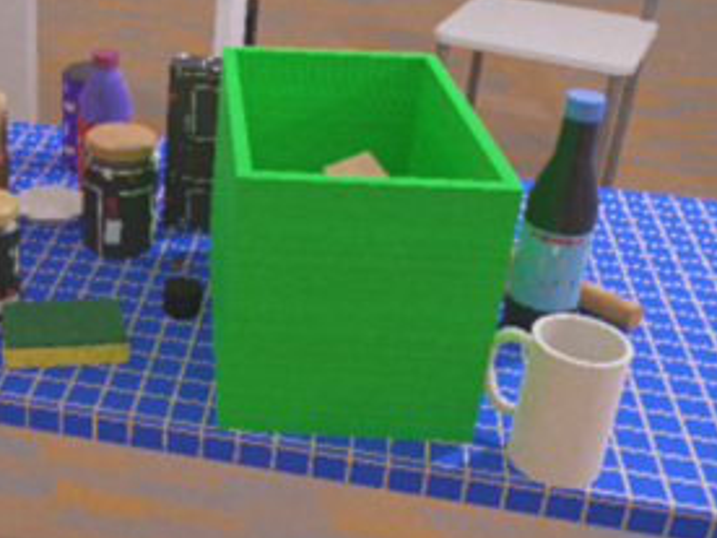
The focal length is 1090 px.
**Question:** camera to the sponge seen at (63, 333) distance pls
Reply in plain English.
**Answer:** Looks like 90.4 centimetres.

**Question:** Pixel (344, 359) — depth? Reply in plain English.
**Answer:** 84.9 centimetres or so.

**Question:** Pixel (242, 287) — depth? Reply in plain English.
**Answer:** Looks like 80.6 centimetres.

**Question:** What's the camera's distance to pixel (445, 430)? Reply in plain English.
**Answer:** The depth is 89.4 centimetres.

**Question:** Guess how far pixel (463, 359) is from the lens. Reply in plain English.
**Answer:** Somewhere near 86.3 centimetres.

